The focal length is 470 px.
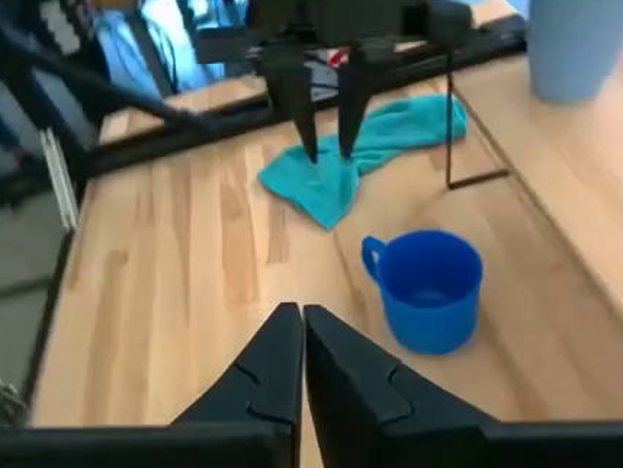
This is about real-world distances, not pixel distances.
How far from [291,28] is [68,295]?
47.4 cm

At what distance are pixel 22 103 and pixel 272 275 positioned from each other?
45.3 centimetres

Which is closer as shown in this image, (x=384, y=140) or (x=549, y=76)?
(x=549, y=76)

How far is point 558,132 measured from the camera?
15.86 inches

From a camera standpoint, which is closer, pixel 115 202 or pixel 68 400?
pixel 68 400

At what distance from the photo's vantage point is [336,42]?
29.8cm

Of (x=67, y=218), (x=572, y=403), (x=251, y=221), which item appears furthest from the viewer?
(x=67, y=218)

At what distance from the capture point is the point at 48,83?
2.178 ft

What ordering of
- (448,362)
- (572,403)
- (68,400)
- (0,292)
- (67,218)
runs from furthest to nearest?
(0,292), (67,218), (68,400), (448,362), (572,403)

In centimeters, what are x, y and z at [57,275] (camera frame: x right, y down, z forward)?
(-35.6, 5.8, 62.9)

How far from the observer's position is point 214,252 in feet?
1.97

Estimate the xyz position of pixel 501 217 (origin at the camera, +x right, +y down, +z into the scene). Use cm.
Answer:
(21.1, -1.8, 55.1)

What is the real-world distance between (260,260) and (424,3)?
347 mm

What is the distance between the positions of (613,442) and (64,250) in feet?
2.40

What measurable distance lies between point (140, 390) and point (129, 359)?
0.04 m

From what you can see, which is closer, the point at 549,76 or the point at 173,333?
the point at 549,76

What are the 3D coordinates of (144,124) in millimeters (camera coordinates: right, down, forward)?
(-296, -194, 816)

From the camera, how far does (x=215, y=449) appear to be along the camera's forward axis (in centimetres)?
3.4

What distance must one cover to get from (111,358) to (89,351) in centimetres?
3.4

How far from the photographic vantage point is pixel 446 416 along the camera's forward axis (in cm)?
6.3

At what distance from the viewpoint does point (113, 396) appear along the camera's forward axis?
1.596 feet

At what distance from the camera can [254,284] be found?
55.3 cm

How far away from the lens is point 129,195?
715mm
